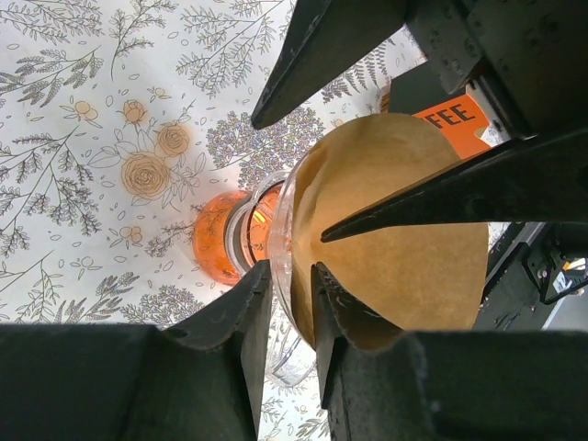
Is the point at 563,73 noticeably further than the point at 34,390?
Yes

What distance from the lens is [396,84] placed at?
40.2cm

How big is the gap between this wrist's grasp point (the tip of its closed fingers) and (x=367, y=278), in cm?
4.3

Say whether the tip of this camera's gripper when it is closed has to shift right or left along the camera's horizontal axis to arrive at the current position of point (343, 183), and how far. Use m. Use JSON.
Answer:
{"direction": "right", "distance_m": 0.022}

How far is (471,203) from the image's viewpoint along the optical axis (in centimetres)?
10.3

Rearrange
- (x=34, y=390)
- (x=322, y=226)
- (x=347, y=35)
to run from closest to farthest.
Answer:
(x=34, y=390) → (x=347, y=35) → (x=322, y=226)

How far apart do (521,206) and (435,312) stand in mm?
91

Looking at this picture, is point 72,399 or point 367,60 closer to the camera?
point 72,399

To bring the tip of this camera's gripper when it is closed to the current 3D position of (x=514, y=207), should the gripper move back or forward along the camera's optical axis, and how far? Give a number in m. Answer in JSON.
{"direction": "back", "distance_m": 0.057}

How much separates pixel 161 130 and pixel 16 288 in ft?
0.55

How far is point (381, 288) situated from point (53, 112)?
0.932 ft

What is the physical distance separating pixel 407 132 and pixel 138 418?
143 millimetres

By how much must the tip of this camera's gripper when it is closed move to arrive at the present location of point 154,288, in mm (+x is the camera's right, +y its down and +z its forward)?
(-119, 36, 157)

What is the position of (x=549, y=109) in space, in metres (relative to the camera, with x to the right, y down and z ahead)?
(0.068, -0.030, 0.094)

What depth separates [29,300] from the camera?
26.7cm

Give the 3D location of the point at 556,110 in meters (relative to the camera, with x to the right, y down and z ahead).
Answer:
(0.068, -0.029, 0.092)

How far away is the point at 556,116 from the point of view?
0.09 m

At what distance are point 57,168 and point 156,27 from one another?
0.503 ft

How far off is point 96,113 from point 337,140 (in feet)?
0.81

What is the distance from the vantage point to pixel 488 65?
0.397 feet

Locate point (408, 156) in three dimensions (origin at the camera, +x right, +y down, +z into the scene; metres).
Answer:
(0.050, -0.029, 0.157)

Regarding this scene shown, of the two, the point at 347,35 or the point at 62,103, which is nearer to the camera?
the point at 347,35

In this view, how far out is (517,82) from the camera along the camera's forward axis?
10.0cm

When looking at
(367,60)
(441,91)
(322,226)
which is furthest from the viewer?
(367,60)

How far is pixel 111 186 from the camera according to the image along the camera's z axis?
296 millimetres

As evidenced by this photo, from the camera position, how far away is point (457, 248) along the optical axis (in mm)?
169

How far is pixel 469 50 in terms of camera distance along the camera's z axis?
11.6 cm
